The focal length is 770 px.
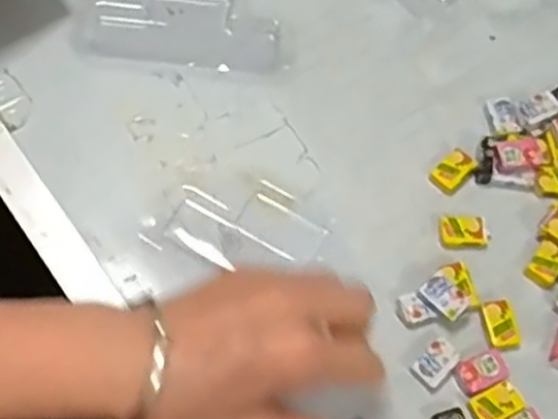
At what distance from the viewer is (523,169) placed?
46.7 centimetres

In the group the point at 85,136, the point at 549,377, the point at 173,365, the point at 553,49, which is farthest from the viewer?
the point at 553,49

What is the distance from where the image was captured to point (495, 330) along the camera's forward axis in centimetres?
42.5

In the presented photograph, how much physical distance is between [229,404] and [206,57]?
0.823ft

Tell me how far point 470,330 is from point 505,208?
83 millimetres

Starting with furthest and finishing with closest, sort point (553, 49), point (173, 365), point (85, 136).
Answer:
point (553, 49) > point (85, 136) > point (173, 365)

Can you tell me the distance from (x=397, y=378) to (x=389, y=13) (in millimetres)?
246

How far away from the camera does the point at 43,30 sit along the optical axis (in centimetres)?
49.8

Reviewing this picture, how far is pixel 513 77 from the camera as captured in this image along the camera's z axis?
0.507m

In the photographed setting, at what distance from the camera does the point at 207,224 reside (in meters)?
0.452

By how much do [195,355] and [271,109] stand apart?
0.682ft

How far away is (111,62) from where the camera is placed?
0.492 m

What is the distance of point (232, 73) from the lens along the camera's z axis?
19.39 inches

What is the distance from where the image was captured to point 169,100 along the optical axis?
48.3 centimetres

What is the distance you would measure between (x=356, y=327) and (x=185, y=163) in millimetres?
168

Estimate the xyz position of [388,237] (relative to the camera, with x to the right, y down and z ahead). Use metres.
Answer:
(0.064, 0.017, 0.454)

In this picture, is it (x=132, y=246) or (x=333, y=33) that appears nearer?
(x=132, y=246)

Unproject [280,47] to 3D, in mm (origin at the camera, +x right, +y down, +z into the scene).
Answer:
(1, -105, 502)

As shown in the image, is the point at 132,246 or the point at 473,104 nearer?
the point at 132,246

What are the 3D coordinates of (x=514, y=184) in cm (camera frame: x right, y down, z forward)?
(14.2, -1.5, 47.0)

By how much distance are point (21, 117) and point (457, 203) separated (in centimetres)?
27.0

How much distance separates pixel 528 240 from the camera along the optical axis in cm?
46.0
